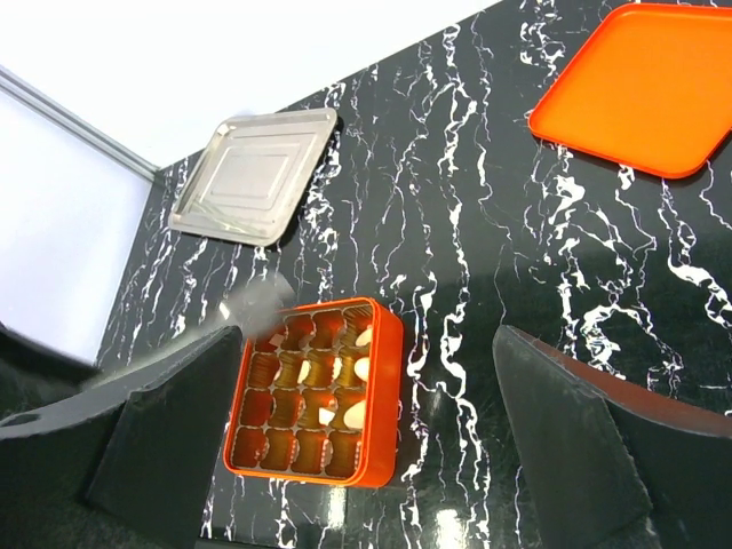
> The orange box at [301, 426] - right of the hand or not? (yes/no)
No.
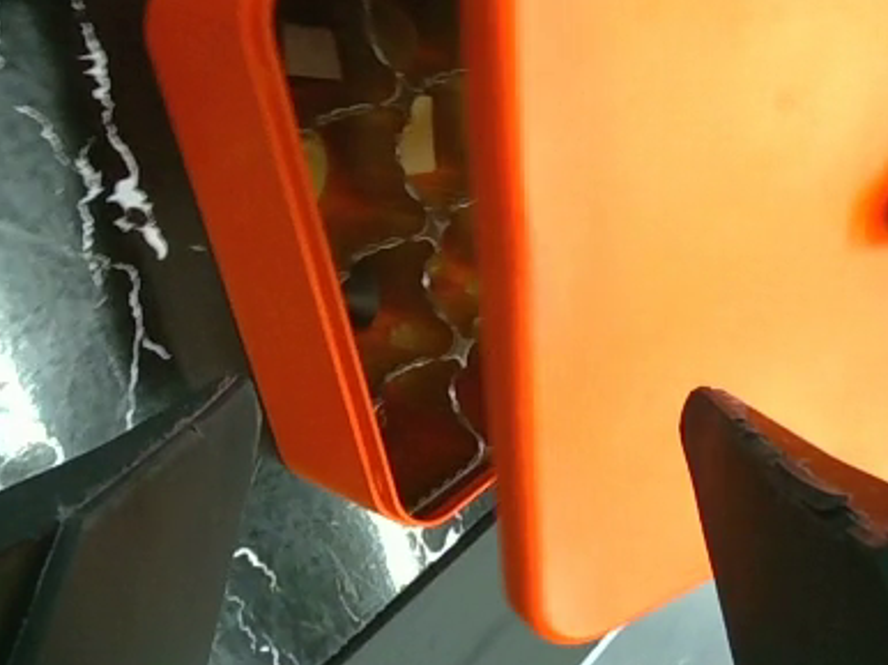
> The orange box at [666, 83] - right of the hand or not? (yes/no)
Yes.
